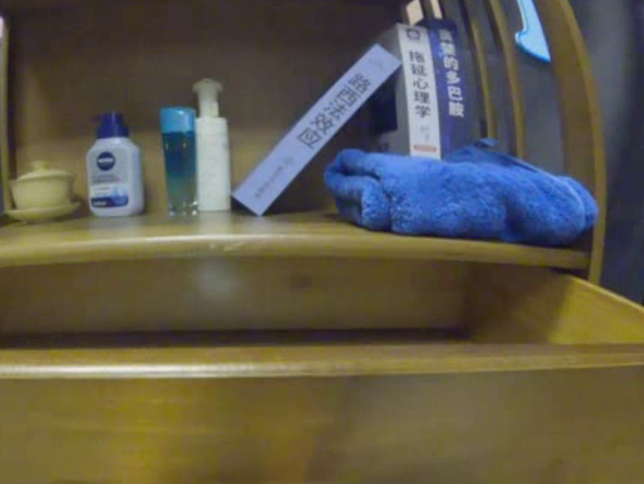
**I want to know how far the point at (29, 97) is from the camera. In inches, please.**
About 22.1 in

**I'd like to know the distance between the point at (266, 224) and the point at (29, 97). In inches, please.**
About 17.6 in

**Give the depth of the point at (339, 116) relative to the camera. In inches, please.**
About 18.8 in

